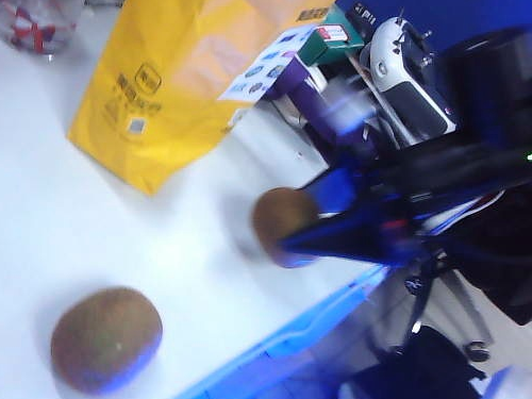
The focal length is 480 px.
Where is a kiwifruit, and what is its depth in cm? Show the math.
Position in the image: (107, 336)
Endpoints: (65, 379), (146, 298)
Size in pixels = sqrt((146 - 65)^2 + (379 - 298)^2) = 115 px
True size ≈ 6.8 cm
Distance from the camera = focal length * true size / size in pixels = 480 * 6.8 / 115 = 28.4 cm
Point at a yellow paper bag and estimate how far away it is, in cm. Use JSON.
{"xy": [218, 13], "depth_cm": 30.2}
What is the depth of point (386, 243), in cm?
34.8
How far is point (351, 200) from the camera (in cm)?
42.2
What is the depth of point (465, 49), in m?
0.328
